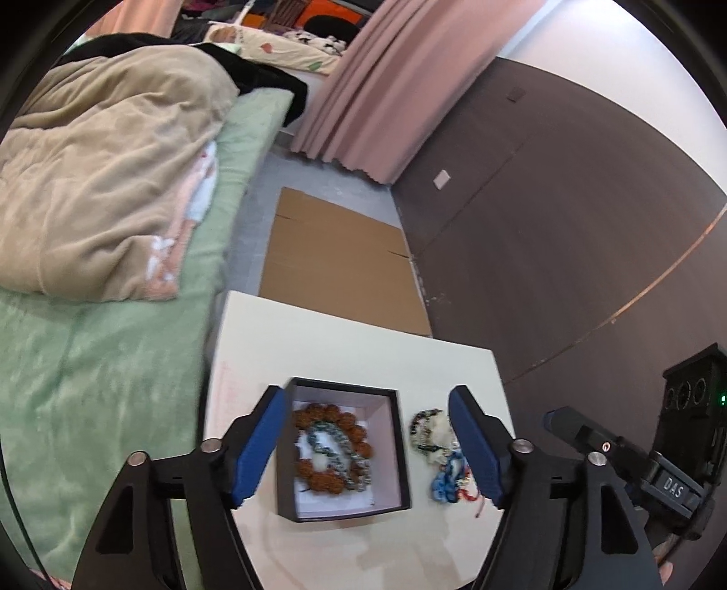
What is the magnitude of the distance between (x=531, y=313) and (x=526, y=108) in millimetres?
907

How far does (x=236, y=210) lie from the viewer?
388mm

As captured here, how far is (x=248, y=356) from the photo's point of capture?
0.261m

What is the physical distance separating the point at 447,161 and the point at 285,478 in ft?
4.905

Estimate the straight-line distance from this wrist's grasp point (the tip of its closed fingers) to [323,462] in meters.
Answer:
0.142

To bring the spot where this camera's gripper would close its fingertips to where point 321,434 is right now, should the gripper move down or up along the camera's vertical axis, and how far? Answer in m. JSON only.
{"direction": "down", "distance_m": 0.081}

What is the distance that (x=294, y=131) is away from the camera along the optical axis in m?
1.276

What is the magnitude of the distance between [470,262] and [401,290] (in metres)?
0.323

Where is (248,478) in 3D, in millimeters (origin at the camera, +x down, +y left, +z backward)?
(49, 35, -69)

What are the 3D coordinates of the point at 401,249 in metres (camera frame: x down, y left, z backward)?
(-0.333, -0.183, -1.386)

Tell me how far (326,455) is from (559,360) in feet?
2.308

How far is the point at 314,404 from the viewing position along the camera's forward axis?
0.832ft

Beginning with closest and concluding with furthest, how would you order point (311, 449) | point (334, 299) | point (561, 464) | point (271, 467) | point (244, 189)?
point (561, 464), point (271, 467), point (311, 449), point (244, 189), point (334, 299)

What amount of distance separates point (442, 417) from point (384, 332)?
13.6cm

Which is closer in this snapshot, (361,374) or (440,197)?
(361,374)

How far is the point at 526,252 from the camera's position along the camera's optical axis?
0.800 meters

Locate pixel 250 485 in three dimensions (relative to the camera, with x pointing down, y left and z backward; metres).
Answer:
(0.052, 0.035, -0.069)

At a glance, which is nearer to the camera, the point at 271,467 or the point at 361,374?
the point at 271,467

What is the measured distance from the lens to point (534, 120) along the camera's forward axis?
0.775m

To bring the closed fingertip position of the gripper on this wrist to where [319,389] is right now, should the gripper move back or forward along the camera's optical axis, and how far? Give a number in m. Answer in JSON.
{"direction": "forward", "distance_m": 0.105}

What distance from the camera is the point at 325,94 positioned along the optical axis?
1.073 meters

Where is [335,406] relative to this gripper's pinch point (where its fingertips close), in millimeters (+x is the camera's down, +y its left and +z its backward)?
(54, 29, -131)

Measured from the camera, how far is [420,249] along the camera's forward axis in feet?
4.366

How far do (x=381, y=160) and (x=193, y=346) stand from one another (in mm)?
1589

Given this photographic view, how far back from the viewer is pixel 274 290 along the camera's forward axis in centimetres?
87.2

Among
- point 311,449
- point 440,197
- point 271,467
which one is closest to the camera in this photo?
point 271,467

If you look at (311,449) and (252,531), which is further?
(311,449)
